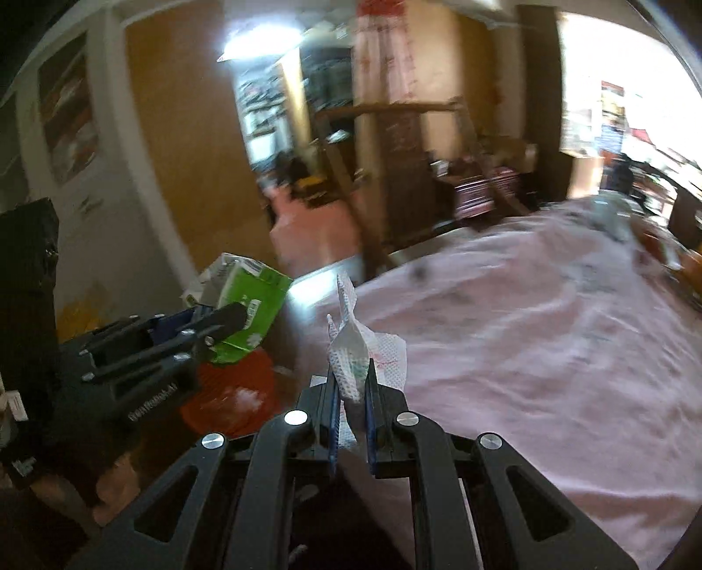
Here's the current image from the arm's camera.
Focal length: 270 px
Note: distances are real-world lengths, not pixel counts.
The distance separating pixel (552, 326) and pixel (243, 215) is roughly 153.6cm.
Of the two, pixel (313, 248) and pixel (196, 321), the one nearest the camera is pixel (196, 321).
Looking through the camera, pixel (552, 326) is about 23.8cm away.
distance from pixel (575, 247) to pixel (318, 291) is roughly 143.3cm
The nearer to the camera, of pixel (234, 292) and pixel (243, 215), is pixel (234, 292).
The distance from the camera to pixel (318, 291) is 164.3cm.
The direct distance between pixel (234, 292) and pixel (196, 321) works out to 3.5cm.
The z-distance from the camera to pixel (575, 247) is 33.4cm.
